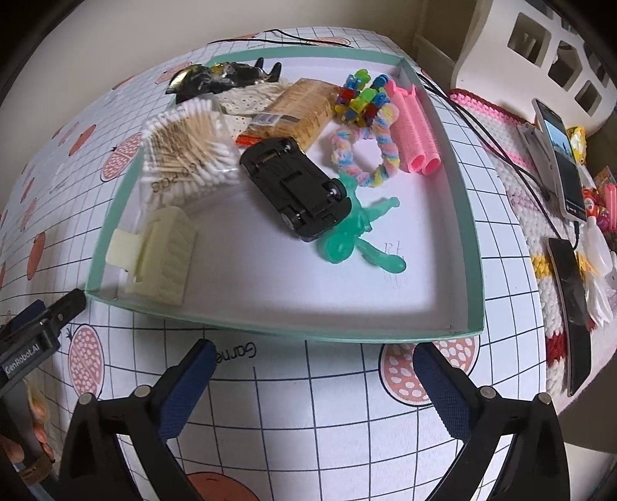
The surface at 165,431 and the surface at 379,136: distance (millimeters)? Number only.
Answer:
169
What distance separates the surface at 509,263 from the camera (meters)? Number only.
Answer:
0.13
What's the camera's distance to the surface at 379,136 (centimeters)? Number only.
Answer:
12
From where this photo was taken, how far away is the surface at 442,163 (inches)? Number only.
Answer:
5
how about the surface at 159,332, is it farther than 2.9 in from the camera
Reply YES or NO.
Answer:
YES
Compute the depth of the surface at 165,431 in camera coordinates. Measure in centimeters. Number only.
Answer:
5
